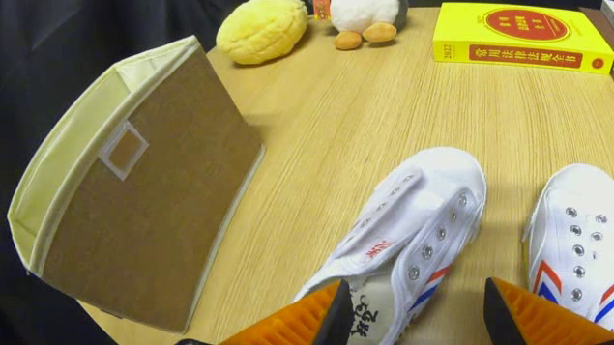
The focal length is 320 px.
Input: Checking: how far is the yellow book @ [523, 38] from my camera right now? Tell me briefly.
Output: Close to 31.6 cm.
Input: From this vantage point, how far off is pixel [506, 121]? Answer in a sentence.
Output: That's 28.2 cm.
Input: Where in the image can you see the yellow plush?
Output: [262, 30]
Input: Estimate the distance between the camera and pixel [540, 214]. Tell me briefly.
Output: Somewhere near 17.1 cm.
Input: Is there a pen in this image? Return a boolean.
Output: false
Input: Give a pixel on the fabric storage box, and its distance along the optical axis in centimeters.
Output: [146, 204], 24.7 cm
